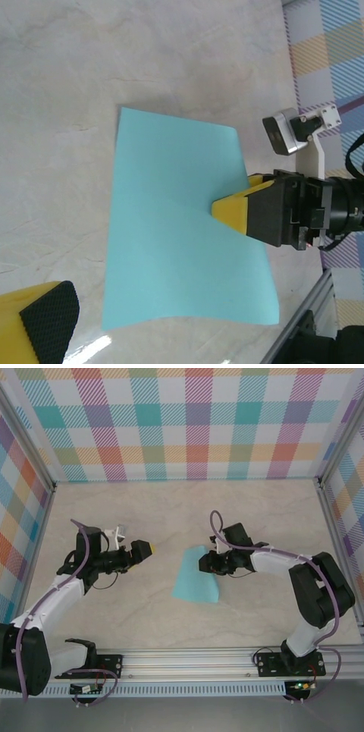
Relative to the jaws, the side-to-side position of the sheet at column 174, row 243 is 1.7 inches left.
